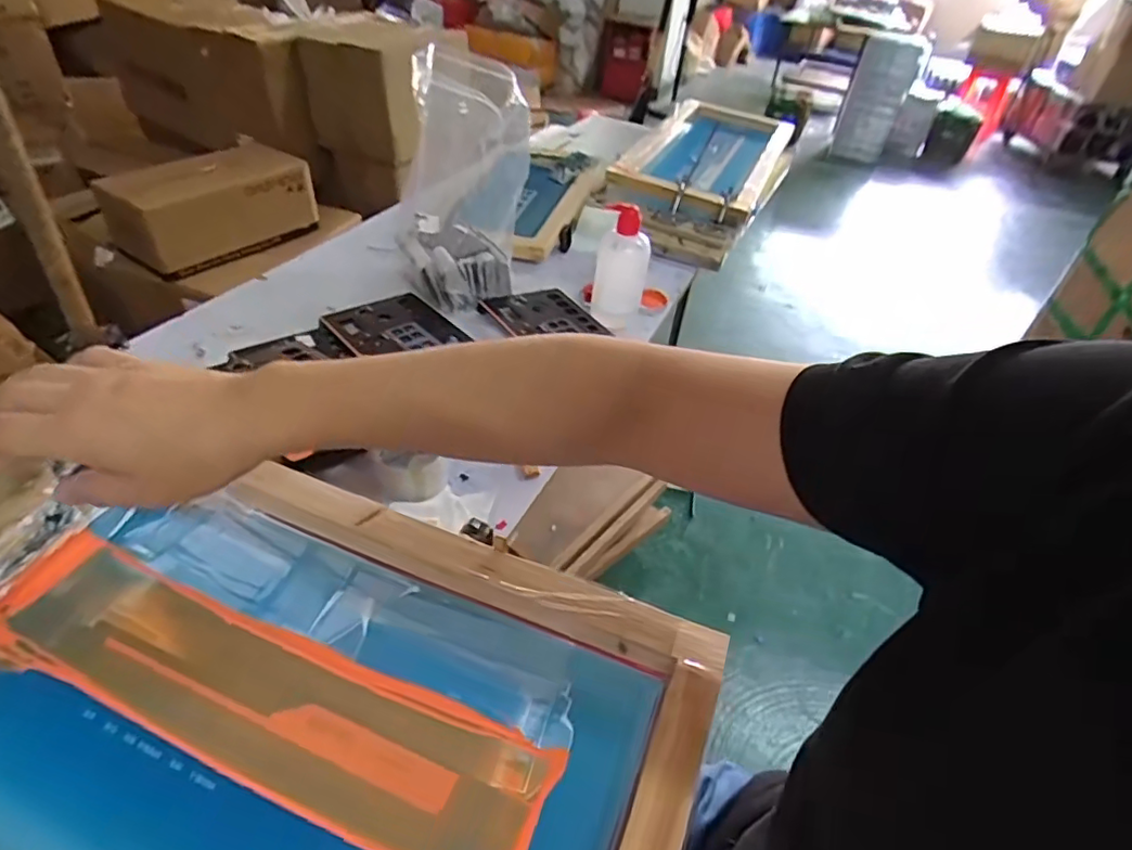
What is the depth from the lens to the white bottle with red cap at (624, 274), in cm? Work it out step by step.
Opposite edges: (634, 205), (609, 329)
True span across the view ≈ 19.5 cm
Apparent span = √((634 − 609)² + (329 − 205)²) = 126 px
Focal length ≈ 620 px
Distance = focal length × true span ÷ apparent span = 620 × 19.5 ÷ 126 = 96.0 cm
